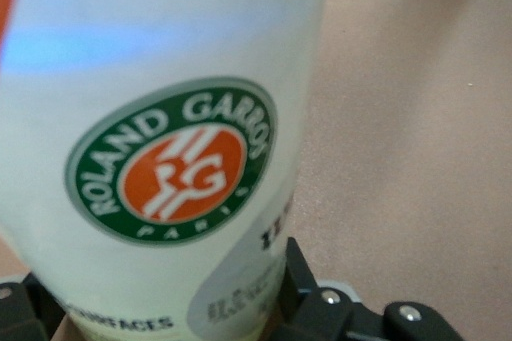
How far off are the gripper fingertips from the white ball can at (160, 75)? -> It's 12.8 centimetres.
